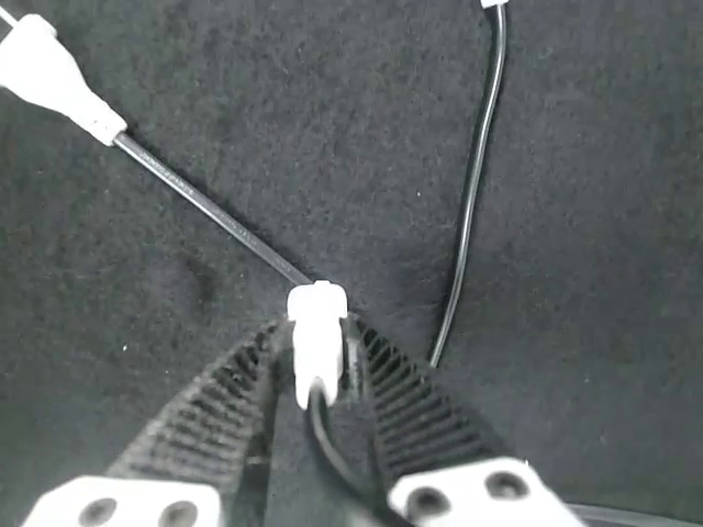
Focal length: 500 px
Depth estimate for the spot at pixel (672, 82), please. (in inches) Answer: 6.4
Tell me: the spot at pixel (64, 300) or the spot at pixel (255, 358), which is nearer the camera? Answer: spot at pixel (255, 358)
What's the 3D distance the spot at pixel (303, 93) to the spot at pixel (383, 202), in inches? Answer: 1.7
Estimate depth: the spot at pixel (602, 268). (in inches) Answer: 6.8
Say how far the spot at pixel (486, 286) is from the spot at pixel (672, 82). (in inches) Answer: 3.5
